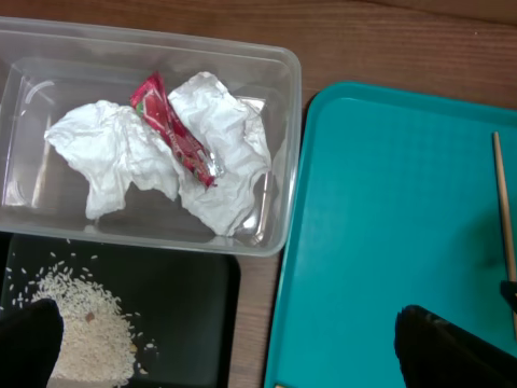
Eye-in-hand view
The camera is separated from the black tray at (176,286) by 39.2 cm.
With respect to the gripper tips, the lateral displacement of the black tray at (176,286) is 6.1 cm to the left.
Measured against the claw, the red packet at (151,106) lies left.
The approach-axis offset between the TCP and the red packet at (151,106) is 29.6 cm.
